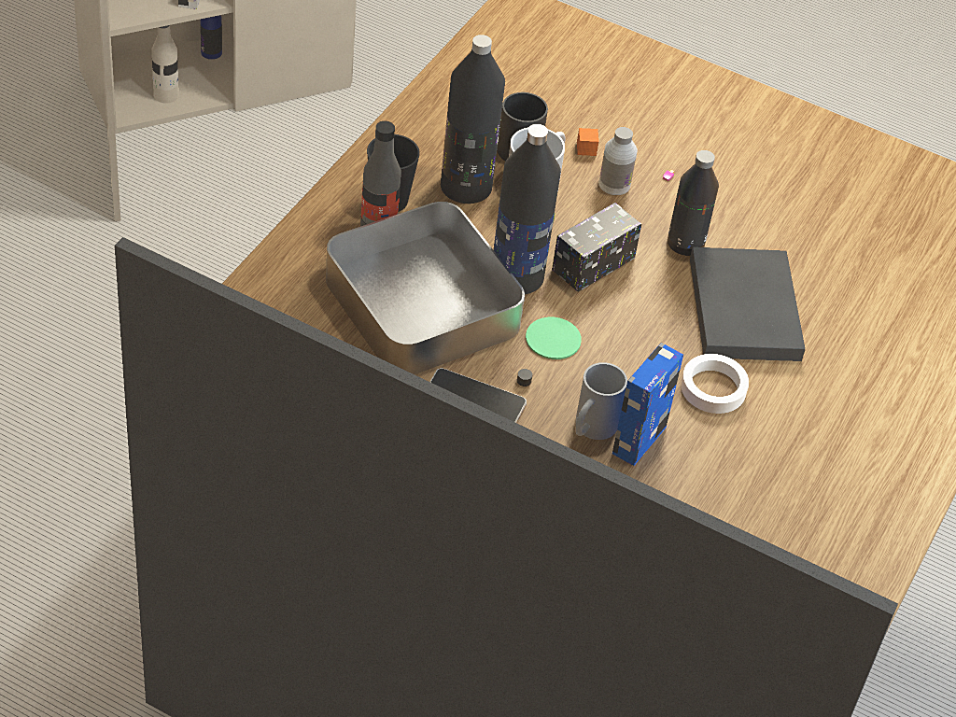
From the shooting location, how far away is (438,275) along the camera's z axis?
10.552ft

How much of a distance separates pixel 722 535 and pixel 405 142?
102.5cm

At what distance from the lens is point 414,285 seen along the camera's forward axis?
10.490ft

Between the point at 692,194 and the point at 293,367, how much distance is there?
785 mm

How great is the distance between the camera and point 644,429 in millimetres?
2936

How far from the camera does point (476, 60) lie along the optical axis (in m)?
3.150

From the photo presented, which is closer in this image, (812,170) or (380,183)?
(380,183)

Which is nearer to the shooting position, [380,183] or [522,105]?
[380,183]

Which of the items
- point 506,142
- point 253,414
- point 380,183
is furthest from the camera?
point 506,142

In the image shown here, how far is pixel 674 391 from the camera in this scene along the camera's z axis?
2.979 metres

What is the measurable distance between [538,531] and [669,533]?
218 mm

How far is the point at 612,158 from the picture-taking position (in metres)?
3.330

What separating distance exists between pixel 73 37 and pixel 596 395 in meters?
2.465

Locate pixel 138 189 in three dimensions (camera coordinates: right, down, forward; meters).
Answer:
(-0.783, -0.391, 4.596)

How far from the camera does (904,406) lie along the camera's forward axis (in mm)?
3115

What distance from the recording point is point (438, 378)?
10.039 ft

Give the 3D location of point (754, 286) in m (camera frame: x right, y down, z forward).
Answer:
(0.448, -0.117, 3.224)
